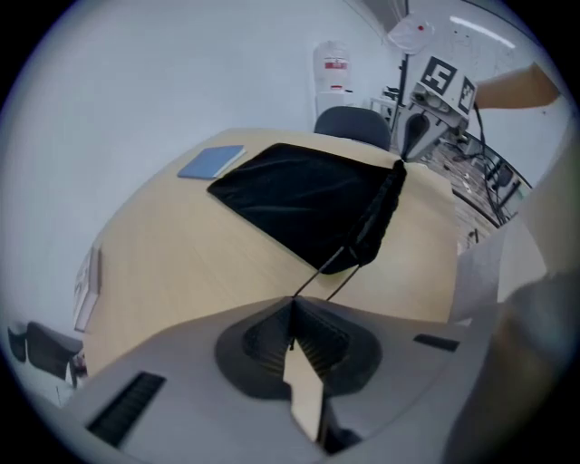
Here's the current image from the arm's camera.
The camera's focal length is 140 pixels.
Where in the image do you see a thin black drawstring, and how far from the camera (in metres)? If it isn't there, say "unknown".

(307, 282), 0.15 m

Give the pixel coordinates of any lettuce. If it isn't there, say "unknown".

unknown

